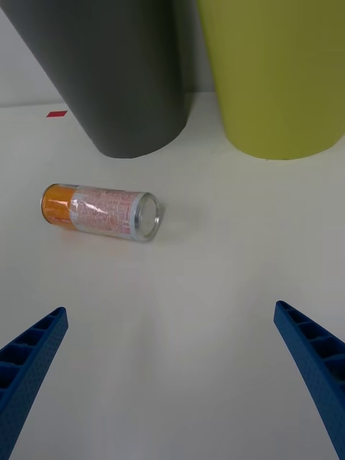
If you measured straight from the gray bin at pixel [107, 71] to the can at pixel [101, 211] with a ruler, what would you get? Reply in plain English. Close to 155 millimeters.
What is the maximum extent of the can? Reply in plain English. Probably 140 millimeters.
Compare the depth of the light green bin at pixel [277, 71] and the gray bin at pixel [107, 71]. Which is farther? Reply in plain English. The gray bin is more distant.
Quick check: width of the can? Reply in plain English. Maybe 52 millimeters.
